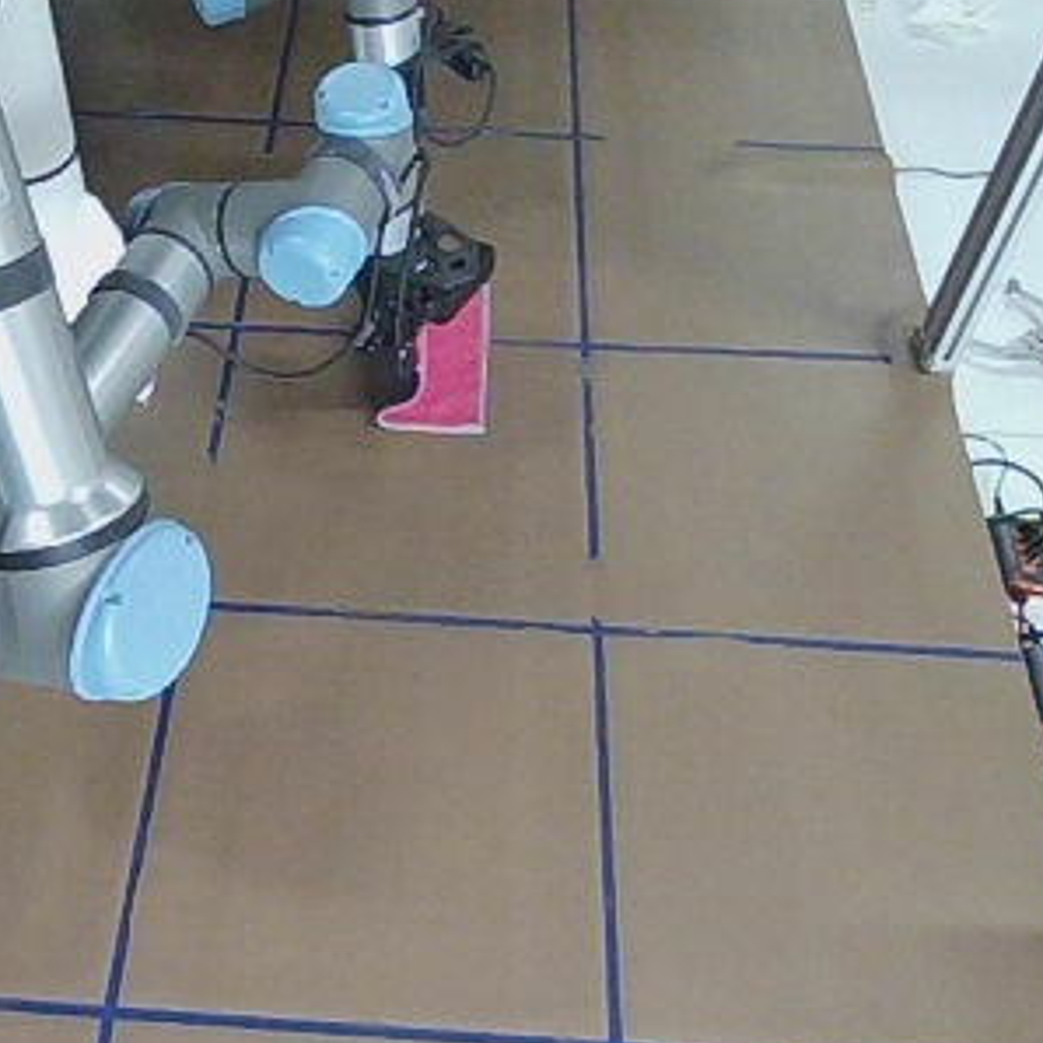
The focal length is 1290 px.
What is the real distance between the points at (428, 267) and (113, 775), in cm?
52.8
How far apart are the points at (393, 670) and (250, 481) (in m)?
0.279
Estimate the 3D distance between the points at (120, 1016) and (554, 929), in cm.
35.6
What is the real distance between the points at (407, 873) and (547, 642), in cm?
27.7
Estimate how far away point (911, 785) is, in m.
1.139
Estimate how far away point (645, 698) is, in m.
1.191
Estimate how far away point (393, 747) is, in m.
1.160
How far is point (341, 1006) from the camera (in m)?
1.022
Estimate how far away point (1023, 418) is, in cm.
154.5
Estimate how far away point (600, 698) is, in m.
1.191
